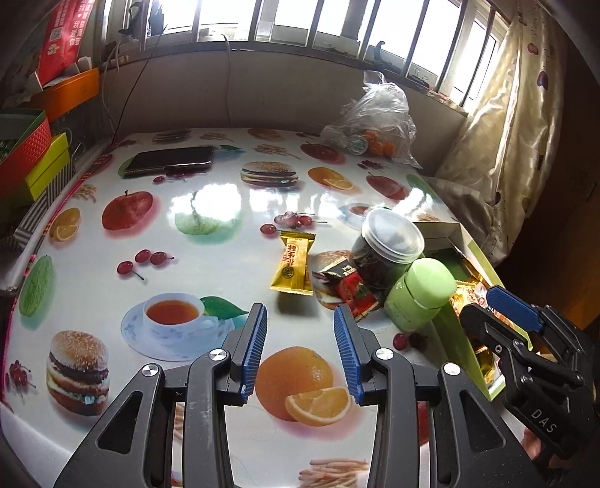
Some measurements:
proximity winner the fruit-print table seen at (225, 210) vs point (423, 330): point (423, 330)
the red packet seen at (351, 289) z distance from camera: 8.7 inches
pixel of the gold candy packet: (294, 263)
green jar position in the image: (420, 297)
